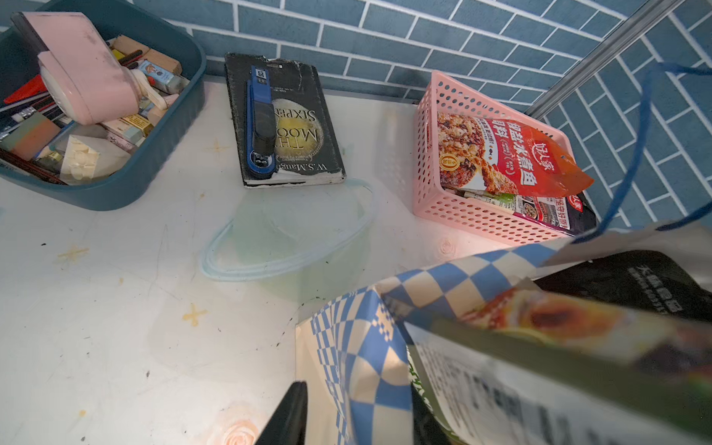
Prompt: How far from the camera would you say pixel (262, 360) is? Roughly is fine. Say it as you would aloud.
Response: Twenty-eight centimetres

Prompt: How far from the camera would you say pixel (202, 174) is? Roughly is fine. Say it as you would aloud.
Response: Thirty-four centimetres

Prompt: How far from the camera would you say pixel (304, 78) is? Roughly is fine. Say it as you would aloud.
Response: Forty-four centimetres

Prompt: How far from the camera would you say pixel (189, 160) is? Roughly is fine. Say it as you would aloud.
Response: Thirty-four centimetres

Prompt: How far from the camera would you say pixel (450, 91) is? Roughly is fine. Say it as you would aloud.
Response: Fifty-one centimetres

Prompt: How far from the camera would you say pixel (352, 93) is? Roughly is fine. Say it as you would aloud.
Response: Fifty-two centimetres

Prompt: From the camera, how far is pixel (348, 207)? Roughly is fine. Say it as you would aloud.
Response: Forty centimetres

